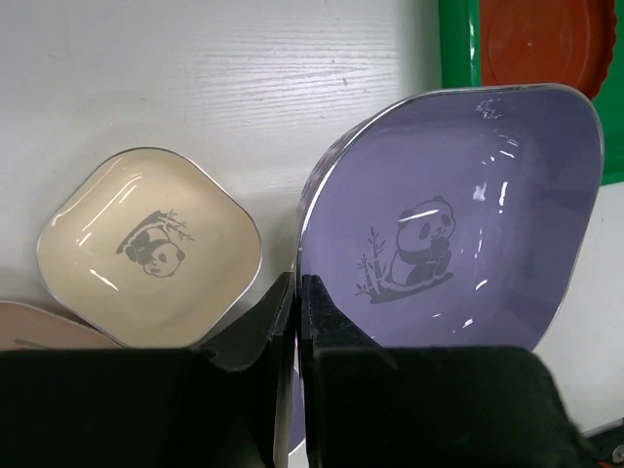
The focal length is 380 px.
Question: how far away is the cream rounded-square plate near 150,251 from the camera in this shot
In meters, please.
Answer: Estimated at 0.319 meters.

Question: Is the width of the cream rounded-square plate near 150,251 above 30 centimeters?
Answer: No.

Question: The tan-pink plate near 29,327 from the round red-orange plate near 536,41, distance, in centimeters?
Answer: roughly 53.2 centimeters

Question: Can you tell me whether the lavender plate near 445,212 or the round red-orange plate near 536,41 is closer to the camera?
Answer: That's the lavender plate.

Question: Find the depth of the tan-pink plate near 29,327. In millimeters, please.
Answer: Looks like 300 millimeters.

